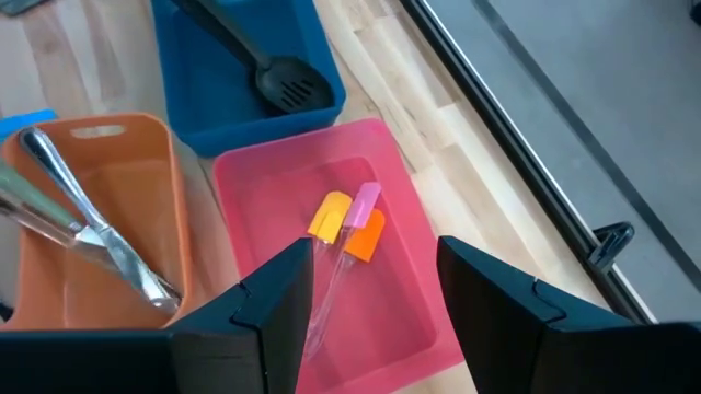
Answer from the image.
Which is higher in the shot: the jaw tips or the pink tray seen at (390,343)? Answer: the jaw tips
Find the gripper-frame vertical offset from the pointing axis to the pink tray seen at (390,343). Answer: down: 220 mm
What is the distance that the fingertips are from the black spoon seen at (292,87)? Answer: approximately 359 mm
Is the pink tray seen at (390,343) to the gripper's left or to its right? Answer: right
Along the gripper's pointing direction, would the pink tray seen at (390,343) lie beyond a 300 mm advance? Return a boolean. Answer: false
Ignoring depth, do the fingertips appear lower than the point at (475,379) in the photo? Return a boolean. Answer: false
